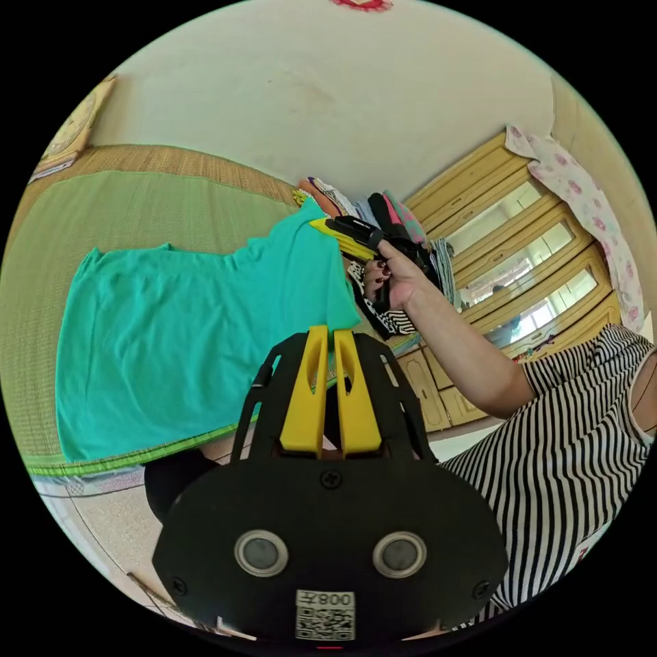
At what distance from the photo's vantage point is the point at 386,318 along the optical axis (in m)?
0.854

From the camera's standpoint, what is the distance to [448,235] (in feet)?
4.540

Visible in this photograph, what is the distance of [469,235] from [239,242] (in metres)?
1.770

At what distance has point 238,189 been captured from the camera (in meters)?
0.649

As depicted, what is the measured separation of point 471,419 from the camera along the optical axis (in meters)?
1.500

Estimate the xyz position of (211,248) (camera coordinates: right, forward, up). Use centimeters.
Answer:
(-34.2, 46.0, 24.6)

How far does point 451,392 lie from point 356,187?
1984 mm

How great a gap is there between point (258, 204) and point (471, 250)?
1656 mm

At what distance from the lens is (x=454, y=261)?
4.680 feet

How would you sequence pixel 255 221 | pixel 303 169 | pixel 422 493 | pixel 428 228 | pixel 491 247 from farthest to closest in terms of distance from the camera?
pixel 428 228 > pixel 491 247 > pixel 303 169 > pixel 255 221 > pixel 422 493

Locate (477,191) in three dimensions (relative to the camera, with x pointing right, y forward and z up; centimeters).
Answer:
(128.7, 110.8, 124.5)

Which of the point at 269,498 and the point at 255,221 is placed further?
the point at 255,221

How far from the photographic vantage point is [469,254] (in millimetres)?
1334

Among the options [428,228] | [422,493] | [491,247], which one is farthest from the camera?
[428,228]

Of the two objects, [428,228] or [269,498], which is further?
[428,228]

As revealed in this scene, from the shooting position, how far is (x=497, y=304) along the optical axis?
4.140 ft

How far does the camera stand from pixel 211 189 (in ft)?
1.748

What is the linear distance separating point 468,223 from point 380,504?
198.7 cm

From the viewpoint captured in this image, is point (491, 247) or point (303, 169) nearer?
point (303, 169)

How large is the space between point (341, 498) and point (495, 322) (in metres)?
1.901

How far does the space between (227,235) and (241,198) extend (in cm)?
27.7

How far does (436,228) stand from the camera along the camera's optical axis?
1434 mm

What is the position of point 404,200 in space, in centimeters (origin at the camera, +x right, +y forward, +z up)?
(76.0, 162.1, 136.5)
